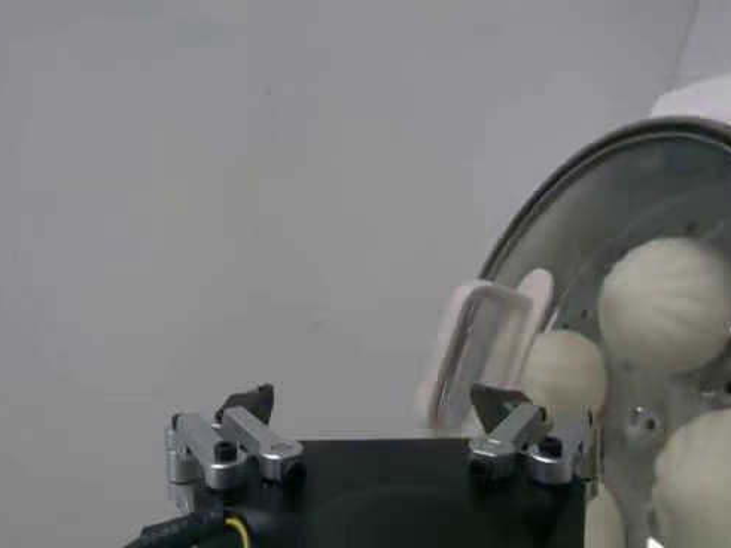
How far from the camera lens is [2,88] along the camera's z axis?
48.9cm

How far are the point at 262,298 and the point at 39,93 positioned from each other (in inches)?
12.44

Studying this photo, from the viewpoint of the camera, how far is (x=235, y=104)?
1.738 feet

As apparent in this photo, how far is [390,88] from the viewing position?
0.554 metres

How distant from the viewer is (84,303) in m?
0.519

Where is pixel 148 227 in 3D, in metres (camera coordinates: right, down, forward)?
(-0.236, -0.051, 0.522)

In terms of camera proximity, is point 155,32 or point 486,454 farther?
point 155,32

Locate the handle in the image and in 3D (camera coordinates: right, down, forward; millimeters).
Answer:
[492, 346], at (72, 42, 286)

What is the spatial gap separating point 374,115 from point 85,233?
340 millimetres

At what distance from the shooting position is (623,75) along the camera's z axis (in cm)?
59.6

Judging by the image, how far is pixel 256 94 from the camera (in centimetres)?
53.2

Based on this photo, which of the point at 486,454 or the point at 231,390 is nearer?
the point at 486,454

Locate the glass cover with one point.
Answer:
[640, 194]

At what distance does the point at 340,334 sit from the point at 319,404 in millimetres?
86

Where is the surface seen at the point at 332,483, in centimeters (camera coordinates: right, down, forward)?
(-1.0, 6.5, 15.2)

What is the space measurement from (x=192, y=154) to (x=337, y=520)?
474 millimetres

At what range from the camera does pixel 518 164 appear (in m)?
0.583

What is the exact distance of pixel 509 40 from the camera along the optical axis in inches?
22.52
